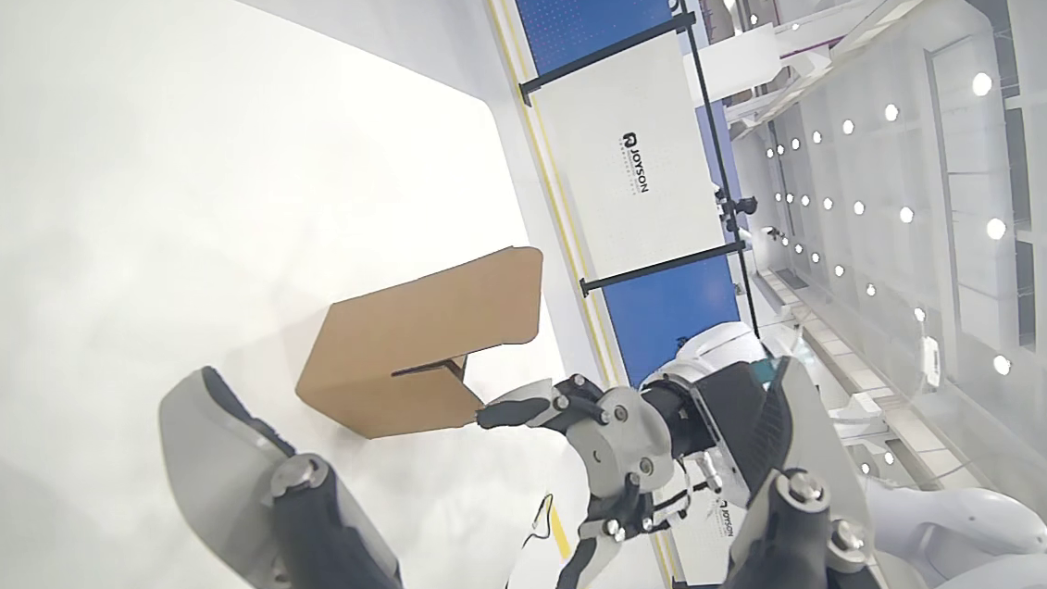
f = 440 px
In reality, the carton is 10.8 cm wide.
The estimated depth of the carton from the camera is 27.3 cm.
